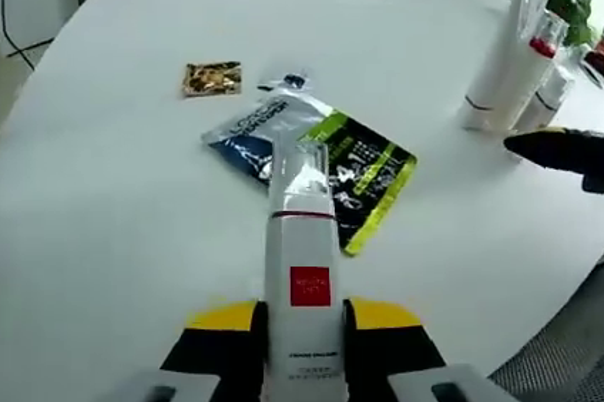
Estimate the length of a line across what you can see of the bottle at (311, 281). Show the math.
Physical span ≈ 2.6 cm
Opposite edges: (265, 282), (338, 281)
Apparent span = √((338 − 265)² + (282 − 281)²) = 73 px
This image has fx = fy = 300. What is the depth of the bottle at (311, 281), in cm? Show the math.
Depth = focal length × physical span ÷ apparent span = 300 × 2.6 ÷ 73 = 10.7 cm
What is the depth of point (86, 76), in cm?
30.7
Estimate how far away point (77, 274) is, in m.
0.16
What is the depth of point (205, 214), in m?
0.21
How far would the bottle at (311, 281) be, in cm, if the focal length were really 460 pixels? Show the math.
Depth = focal length × physical span ÷ apparent span = 460 × 2.6 ÷ 73 = 16.4 cm
